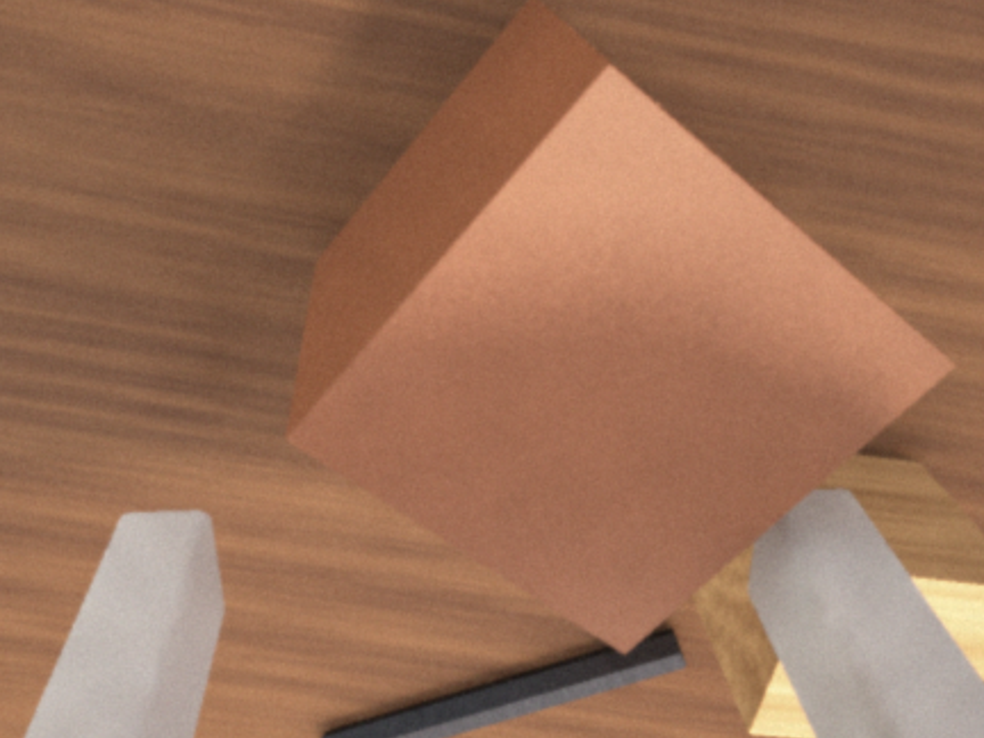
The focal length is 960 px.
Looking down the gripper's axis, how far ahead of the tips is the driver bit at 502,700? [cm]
About 2.9cm.
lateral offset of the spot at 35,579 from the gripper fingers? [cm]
7.1cm to the left.
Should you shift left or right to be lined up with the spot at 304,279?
Left.
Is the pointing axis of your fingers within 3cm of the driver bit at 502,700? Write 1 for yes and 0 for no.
0
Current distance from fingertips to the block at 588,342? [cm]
About 3.8cm.
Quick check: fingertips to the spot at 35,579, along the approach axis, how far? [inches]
About 1.3in.
